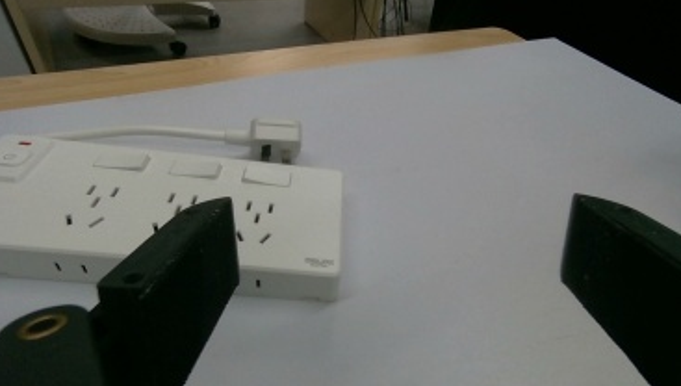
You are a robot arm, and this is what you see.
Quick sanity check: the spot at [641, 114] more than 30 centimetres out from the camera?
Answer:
Yes
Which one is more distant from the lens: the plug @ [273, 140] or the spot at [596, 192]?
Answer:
spot at [596, 192]
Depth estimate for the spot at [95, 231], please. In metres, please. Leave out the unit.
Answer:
0.213
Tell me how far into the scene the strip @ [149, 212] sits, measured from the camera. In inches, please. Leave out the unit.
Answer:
8.9
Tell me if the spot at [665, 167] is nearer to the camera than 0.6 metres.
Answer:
Yes
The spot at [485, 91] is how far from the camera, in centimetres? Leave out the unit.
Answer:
44.0
